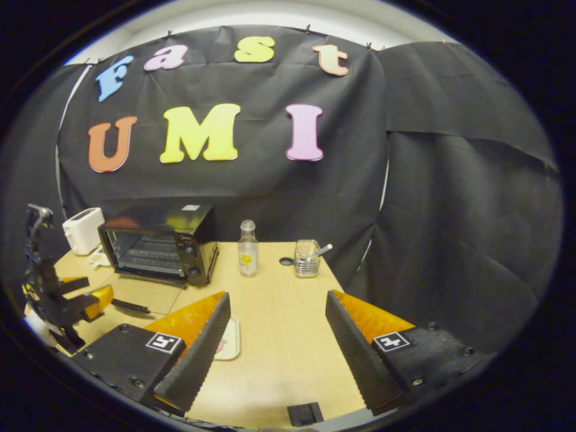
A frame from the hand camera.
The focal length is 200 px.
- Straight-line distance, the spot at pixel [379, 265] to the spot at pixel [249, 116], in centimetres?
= 98.3
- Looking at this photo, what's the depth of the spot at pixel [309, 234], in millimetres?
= 864
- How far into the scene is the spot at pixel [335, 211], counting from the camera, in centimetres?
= 85.6
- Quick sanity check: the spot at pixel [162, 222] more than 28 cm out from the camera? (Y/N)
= Y
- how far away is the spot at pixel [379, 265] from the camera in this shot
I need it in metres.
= 0.849
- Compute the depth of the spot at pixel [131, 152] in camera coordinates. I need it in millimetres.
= 563
